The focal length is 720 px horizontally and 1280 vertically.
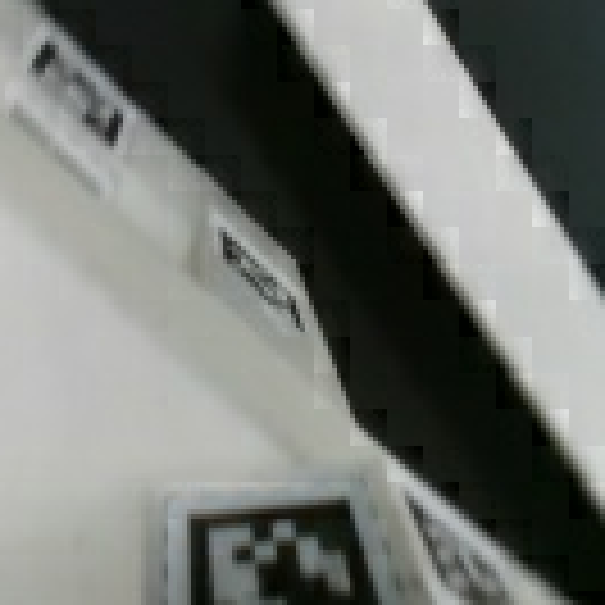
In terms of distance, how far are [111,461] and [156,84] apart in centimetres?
8.4

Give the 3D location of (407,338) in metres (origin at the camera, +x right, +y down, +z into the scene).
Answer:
(0.029, 0.006, 0.203)

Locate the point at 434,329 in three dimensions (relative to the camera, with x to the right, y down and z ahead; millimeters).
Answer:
(37, 4, 204)

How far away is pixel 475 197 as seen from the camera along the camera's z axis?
16.8cm

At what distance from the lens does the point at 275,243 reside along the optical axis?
19.1 centimetres

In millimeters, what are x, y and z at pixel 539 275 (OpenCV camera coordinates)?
(55, -4, 174)

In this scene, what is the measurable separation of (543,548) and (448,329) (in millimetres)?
50

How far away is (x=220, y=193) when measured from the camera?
171 millimetres

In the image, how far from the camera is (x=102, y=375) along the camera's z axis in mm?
111

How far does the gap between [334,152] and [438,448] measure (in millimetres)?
58

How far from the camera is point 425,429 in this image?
8.19 inches

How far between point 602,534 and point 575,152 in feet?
0.216

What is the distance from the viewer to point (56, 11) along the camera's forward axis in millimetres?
176

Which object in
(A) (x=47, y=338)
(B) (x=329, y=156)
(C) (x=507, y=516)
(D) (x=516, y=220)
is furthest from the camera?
(C) (x=507, y=516)

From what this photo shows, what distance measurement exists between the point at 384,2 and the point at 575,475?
0.351 ft

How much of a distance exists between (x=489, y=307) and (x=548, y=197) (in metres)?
0.043

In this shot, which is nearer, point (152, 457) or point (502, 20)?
point (152, 457)

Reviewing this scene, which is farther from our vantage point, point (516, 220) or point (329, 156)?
point (329, 156)

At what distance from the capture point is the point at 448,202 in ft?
0.549

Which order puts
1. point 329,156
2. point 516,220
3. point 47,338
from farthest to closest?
point 329,156
point 516,220
point 47,338

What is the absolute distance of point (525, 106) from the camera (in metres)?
0.200

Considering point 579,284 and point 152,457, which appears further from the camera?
point 579,284

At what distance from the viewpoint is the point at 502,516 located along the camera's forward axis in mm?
216
